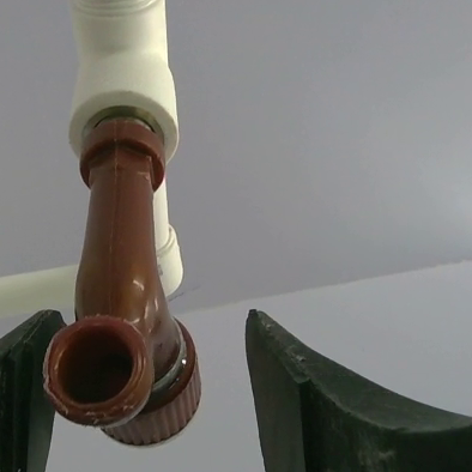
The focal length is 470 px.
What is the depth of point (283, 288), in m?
0.670
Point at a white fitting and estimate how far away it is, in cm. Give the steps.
Pixel: (121, 31)
Edges: (79, 63), (167, 63)
Size in the image = 167 - 79 = 88 px
Real size: about 2.9 cm
Distance = focal length * real size / size in the image = 470 * 2.9 / 88 = 15.5 cm
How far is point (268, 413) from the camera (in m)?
0.105
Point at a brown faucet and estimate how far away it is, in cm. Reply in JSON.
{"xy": [121, 367], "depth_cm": 8.6}
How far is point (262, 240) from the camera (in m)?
0.617
